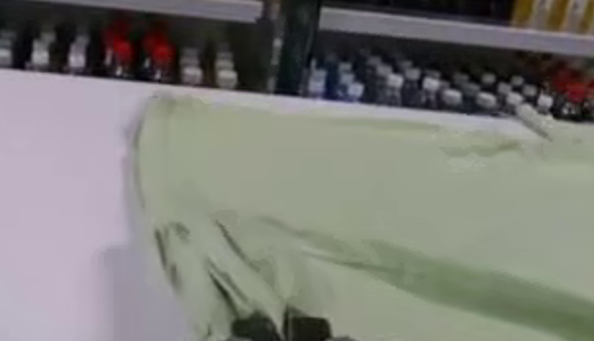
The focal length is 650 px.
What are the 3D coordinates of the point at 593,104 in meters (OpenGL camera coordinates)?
(0.641, 0.143, -1.466)

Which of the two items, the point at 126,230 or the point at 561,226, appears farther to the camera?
the point at 561,226

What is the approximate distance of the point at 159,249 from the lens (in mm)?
318

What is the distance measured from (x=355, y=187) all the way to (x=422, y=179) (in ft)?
0.171

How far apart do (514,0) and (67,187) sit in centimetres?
120.4

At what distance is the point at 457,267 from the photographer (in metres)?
0.359

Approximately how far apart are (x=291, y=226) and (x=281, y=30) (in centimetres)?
83.2

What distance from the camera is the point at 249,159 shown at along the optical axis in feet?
1.396

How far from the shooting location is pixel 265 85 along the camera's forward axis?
120.1 centimetres

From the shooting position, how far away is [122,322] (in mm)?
270

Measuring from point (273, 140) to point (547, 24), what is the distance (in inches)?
43.34

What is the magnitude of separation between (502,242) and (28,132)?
303mm

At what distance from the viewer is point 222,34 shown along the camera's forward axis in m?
1.408

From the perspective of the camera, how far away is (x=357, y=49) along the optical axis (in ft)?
4.916

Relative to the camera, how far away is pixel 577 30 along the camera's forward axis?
139.4 centimetres

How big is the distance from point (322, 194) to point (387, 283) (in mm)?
86

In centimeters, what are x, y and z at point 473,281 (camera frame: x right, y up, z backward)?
(9.3, -5.9, -35.2)

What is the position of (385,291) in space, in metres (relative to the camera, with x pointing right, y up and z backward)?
(0.044, -0.061, -0.333)

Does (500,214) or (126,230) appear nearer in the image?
(126,230)

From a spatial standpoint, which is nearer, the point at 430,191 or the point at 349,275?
the point at 349,275

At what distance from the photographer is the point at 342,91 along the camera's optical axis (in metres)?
1.350
